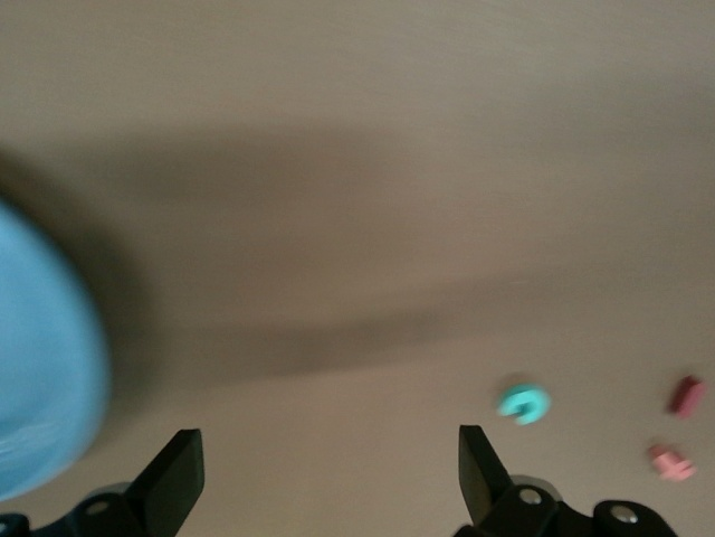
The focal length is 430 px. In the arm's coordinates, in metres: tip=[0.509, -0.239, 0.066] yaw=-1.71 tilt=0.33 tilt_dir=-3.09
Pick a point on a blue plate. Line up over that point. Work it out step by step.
Blue plate: pixel (53, 344)
Where the gripper would land: (332, 327)
Error right in the picture ~ -0.140 m
Error up in the picture ~ 0.007 m (measured in the arm's xy plane; from this camera angle, the point appears below the landing spot)
Picture right, in the arm's axes = (cos(yaw), sin(yaw)) = (cos(-1.71), sin(-1.71)) = (-0.139, -0.990)
Picture up, in the arm's axes = (-sin(yaw), cos(yaw)) = (0.990, -0.139)
Move = error right * picture right + error up * picture up = -0.140 * (-0.139, -0.990) + 0.007 * (0.990, -0.139) = (0.026, 0.138) m
Goal = tip + move = (0.509, -0.239) + (0.026, 0.138) = (0.535, -0.101) m
Distance to move = sqrt(0.026**2 + 0.138**2) = 0.140 m
Lined up before the move (within 0.02 m)? 0.140 >= 0.02, so no
